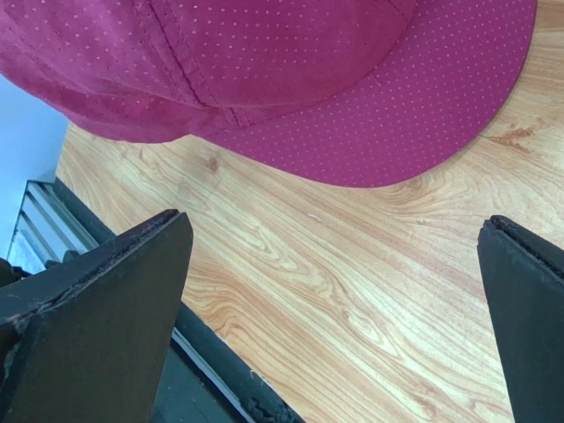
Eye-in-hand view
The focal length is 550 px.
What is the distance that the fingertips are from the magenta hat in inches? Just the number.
3.3
